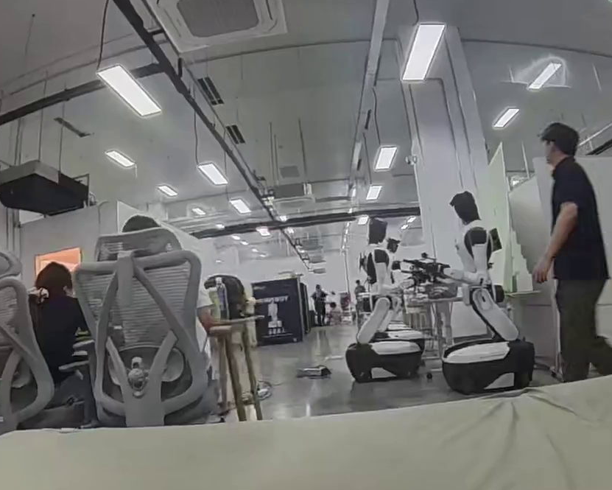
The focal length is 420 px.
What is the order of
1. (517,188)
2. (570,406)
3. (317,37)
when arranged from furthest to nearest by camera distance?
1. (317,37)
2. (517,188)
3. (570,406)

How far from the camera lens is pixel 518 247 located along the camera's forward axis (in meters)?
3.658

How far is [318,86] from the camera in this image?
695.6 cm

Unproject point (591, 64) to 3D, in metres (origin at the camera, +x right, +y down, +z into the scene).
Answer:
(5.025, -3.522, 6.108)

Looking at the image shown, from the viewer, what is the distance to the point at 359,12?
17.498 feet

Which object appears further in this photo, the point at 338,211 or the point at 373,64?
the point at 338,211

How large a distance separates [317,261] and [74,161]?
4748 mm

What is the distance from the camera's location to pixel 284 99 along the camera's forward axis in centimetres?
722.1

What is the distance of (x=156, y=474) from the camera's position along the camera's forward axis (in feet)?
2.246

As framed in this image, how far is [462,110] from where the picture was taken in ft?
19.792

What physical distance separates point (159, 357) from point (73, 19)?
515.3 cm

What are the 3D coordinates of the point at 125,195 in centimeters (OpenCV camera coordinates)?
(-334.9, -102.1, 744.2)

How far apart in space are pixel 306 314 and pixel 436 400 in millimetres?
4377

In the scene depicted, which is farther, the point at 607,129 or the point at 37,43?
the point at 607,129

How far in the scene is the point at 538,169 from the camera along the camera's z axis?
3023 mm

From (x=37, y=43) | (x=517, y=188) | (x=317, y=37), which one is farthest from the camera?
(x=317, y=37)

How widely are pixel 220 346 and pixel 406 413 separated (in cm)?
95.4

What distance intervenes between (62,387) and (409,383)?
2800mm

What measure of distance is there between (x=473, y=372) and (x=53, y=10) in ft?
20.027

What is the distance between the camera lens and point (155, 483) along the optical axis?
0.639 metres

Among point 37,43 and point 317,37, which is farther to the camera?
point 317,37

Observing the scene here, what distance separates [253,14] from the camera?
3267 millimetres

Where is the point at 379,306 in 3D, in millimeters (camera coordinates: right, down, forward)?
(697, 574, 3893)
